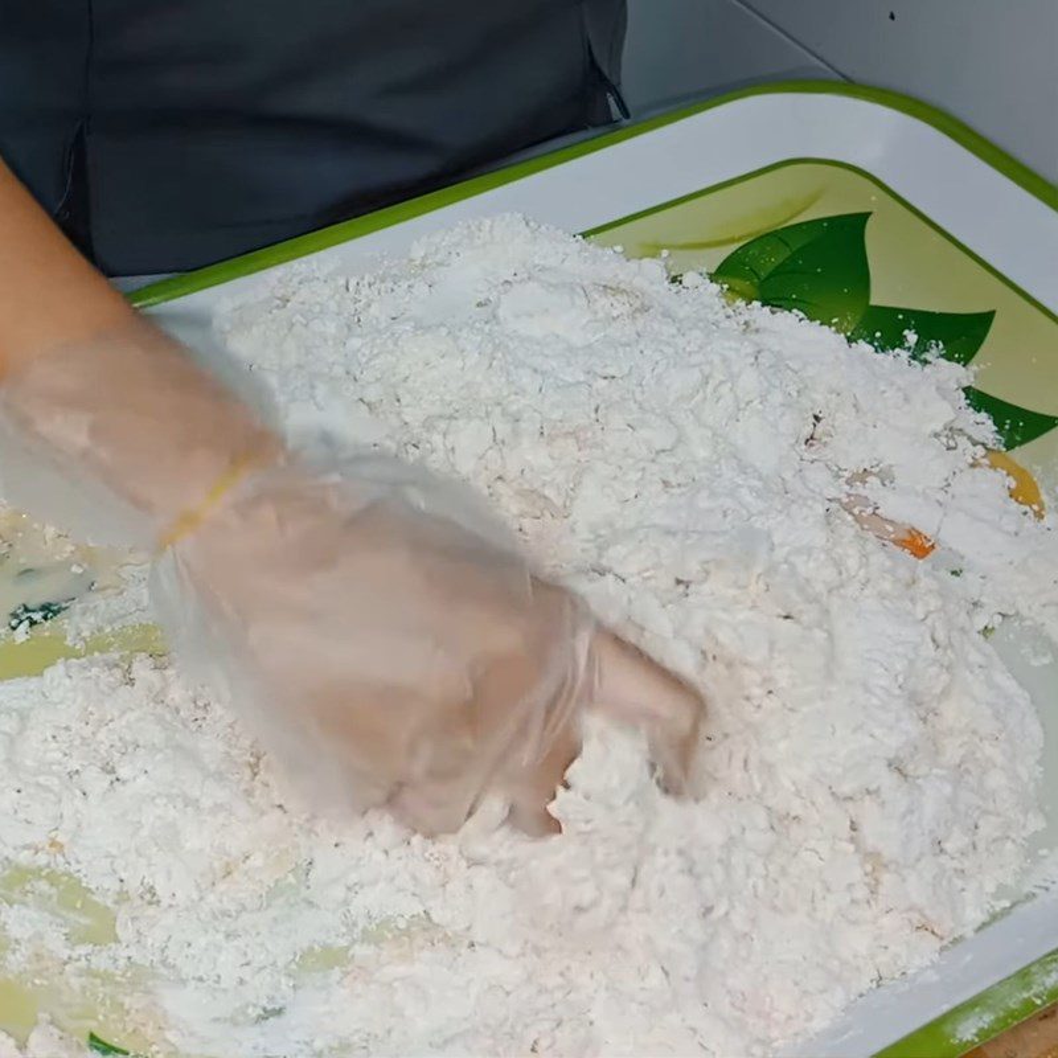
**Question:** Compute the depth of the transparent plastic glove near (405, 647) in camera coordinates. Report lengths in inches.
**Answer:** roughly 22.6 inches

